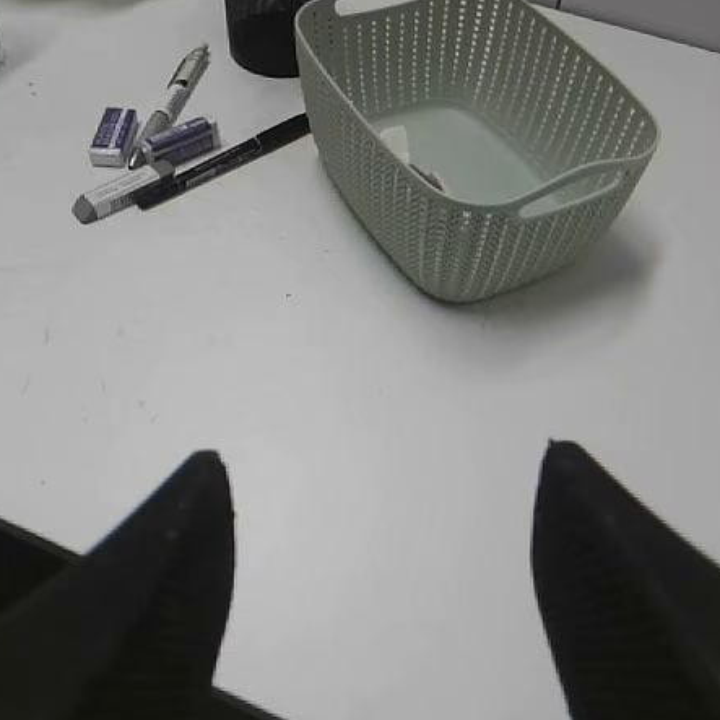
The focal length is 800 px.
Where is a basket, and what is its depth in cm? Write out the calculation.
Location: (535, 143)
Endpoints: (357, 216), (550, 23)
Span in the image = √((550 - 357)² + (216 - 23)²) = 273 px
Actual span ≈ 17.2 cm
Depth = focal length · actual span / span in the image = 800 · 17.2 / 273 = 50.4 cm
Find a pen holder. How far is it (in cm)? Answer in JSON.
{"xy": [260, 7], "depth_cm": 55.2}
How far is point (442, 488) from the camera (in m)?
0.382
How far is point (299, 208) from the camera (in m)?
0.500
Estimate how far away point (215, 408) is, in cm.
40.2
